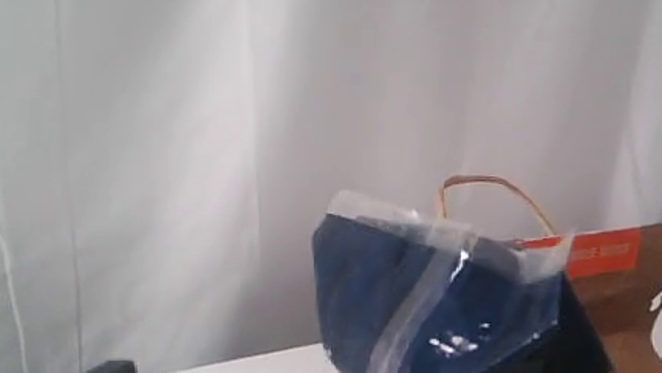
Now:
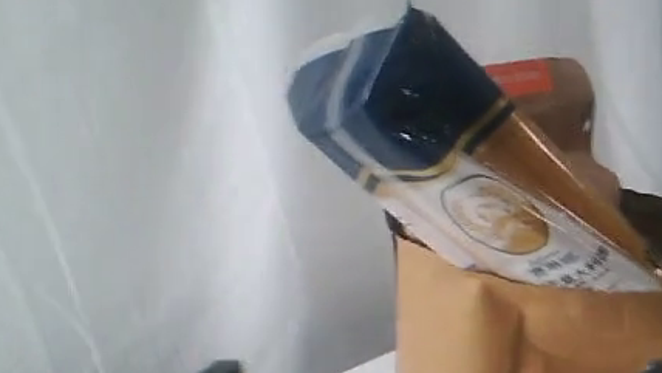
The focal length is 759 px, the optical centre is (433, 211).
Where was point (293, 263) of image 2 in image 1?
[252, 213]
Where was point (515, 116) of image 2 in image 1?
out of view
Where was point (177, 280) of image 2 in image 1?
[118, 202]
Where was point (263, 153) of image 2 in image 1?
[253, 89]
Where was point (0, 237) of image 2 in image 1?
out of view
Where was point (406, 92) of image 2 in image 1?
out of view
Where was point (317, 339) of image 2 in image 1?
[256, 296]
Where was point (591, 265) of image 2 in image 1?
out of view
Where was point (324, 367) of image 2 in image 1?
[255, 325]
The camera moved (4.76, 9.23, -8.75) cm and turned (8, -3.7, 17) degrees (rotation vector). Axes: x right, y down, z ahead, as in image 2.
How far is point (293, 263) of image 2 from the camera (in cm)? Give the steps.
In image 1: (252, 213)
Lens distortion: small
With the camera's turn undone = (252, 213) rotated by (-8, 3.7, -17) degrees = (324, 364)
Shift in y = 364 - 263 = 101 px
Pixels from centre = 364 - 211 = 153 px
Depth = (focal length · move down - pixels from centre · move ahead) / shift = (759 · 9.23 - 153 · (-8.75)) / 101 = (7005.57 - (-1338.75)) / 101 = 8344.32 / 101 = 82.6 cm
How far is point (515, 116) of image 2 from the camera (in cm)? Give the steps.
In image 1: out of view, so can't triangulate
Depth by eye ≈ 27.8 cm
